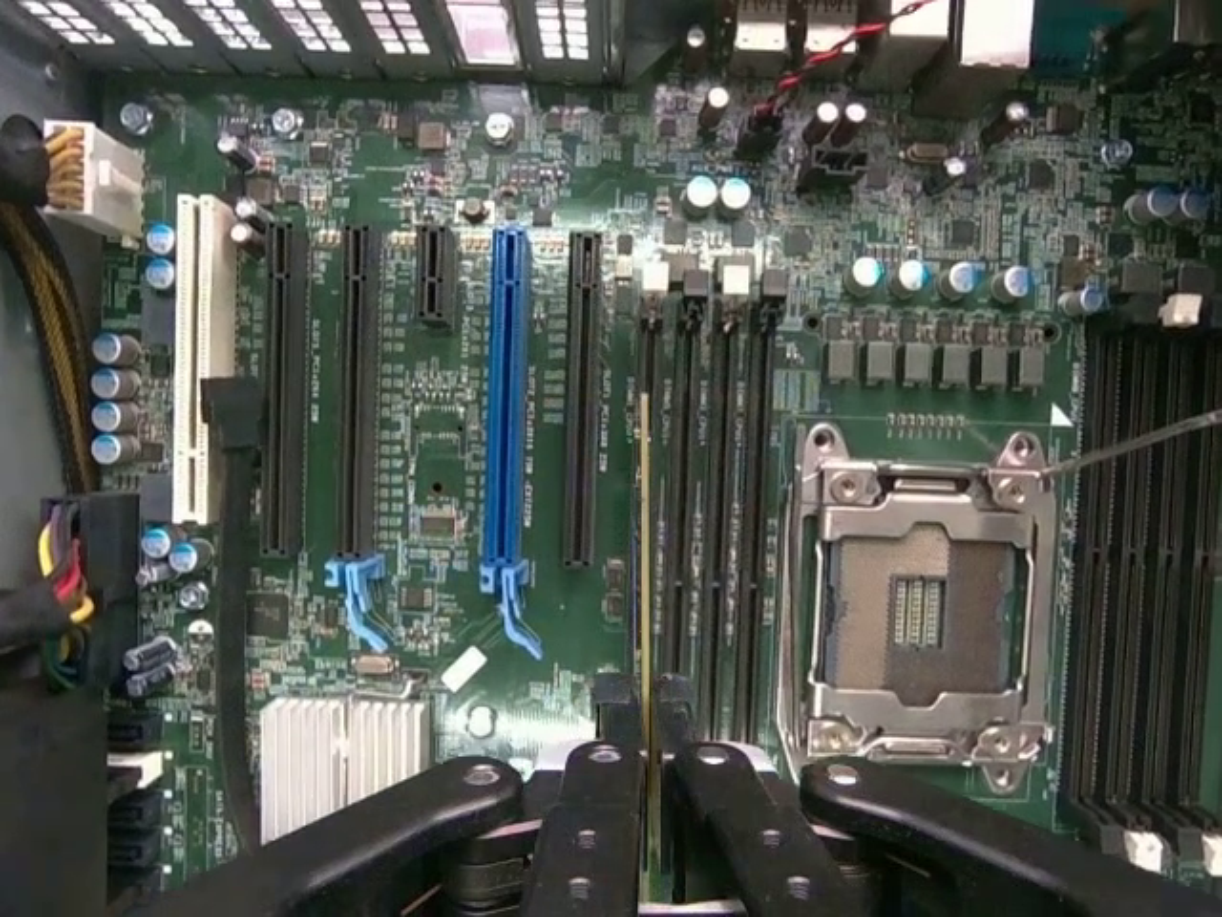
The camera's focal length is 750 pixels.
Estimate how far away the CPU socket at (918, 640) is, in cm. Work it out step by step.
True size ~ 8.3 cm
Endpoints: (914, 762), (924, 464)
Size in pixels = sqrt((924 - 914)**2 + (762 - 464)**2) = 298 px
Distance from the camera = focal length * true size / size in pixels = 750 * 8.3 / 298 = 20.9 cm
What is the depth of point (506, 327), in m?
0.201
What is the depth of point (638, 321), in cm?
20.6
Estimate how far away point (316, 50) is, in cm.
19.5
